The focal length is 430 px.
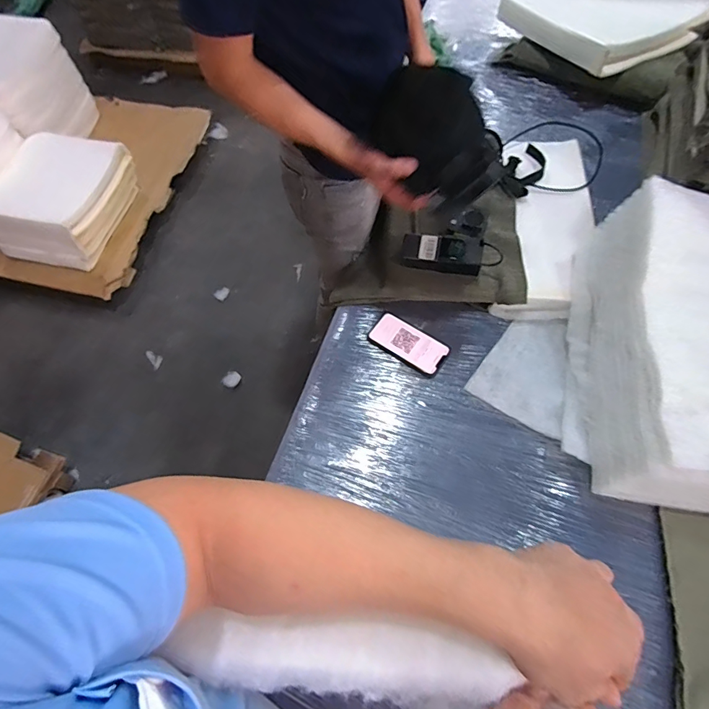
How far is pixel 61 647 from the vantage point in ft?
0.573

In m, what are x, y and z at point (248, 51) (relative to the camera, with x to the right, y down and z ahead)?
(-0.154, -0.438, 0.632)

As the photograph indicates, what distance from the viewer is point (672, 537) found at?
694 millimetres

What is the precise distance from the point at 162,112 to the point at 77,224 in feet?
2.855

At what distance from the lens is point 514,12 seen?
4.090ft

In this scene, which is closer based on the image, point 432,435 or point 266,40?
point 266,40

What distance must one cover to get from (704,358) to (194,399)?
1.524 m

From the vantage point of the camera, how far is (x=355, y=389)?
84.6cm

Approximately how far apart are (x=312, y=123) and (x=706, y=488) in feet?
2.699

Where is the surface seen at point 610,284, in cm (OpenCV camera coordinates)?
(46.1, -12.5, 78.9)

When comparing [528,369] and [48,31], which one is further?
[48,31]

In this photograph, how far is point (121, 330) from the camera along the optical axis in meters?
1.675

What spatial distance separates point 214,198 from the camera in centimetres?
187.3

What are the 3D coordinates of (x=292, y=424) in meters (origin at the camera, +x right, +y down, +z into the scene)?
(-0.122, 0.138, 0.828)

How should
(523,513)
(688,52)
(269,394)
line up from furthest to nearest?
1. (269,394)
2. (688,52)
3. (523,513)

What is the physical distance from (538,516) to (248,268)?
1.424 meters

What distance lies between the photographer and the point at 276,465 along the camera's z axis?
0.791 meters

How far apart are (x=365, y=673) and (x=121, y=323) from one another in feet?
5.568

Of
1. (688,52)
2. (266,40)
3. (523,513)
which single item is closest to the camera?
(266,40)

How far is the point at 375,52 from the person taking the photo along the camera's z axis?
635 millimetres

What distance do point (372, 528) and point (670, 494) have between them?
24.35 inches

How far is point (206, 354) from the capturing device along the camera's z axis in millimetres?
1682
